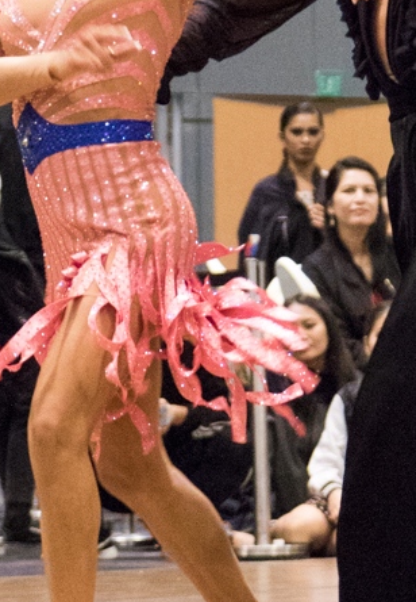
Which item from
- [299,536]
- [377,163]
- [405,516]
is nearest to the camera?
[405,516]

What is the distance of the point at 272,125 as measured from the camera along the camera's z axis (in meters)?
17.5

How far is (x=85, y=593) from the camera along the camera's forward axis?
5.88m

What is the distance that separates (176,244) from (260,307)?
27 cm

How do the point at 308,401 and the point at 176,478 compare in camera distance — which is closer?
the point at 176,478

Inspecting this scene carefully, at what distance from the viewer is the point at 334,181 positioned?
1441 cm

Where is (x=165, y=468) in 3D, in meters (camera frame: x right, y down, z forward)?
(-0.08, 0.30, 6.10)

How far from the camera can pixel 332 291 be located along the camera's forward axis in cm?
1428

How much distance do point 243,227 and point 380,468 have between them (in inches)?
402

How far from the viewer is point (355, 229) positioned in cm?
1444

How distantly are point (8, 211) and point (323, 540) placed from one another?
207 cm

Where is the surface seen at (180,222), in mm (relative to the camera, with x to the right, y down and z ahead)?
(-50, -140, 6166)

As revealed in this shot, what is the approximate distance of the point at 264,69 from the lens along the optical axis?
81.0 feet

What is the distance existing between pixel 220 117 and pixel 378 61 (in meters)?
11.2

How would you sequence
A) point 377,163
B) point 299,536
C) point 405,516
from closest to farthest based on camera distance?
point 405,516
point 299,536
point 377,163

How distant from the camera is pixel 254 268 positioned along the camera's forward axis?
12.7 metres

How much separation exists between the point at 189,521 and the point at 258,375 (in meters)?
2.48

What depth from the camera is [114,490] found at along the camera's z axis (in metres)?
6.20

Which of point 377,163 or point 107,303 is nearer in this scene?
point 107,303

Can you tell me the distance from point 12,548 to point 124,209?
7796 mm

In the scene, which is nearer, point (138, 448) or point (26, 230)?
point (138, 448)

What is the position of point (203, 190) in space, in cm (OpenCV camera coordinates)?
(-3, -77, 2387)

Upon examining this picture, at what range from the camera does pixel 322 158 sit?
18.0m
